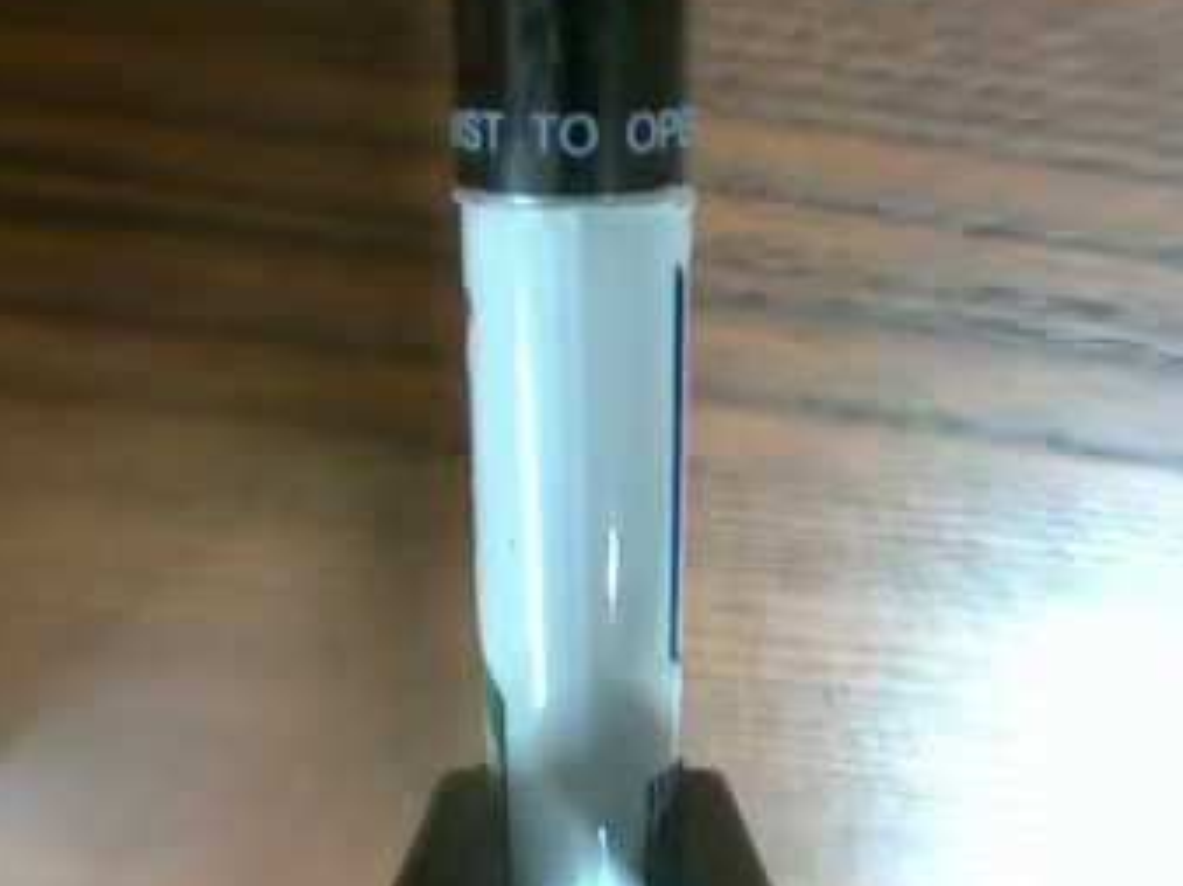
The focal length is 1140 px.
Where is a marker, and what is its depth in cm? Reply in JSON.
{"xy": [572, 117], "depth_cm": 7.0}
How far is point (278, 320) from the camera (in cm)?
11.5
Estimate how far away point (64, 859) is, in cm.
14.2
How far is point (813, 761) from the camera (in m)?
0.130
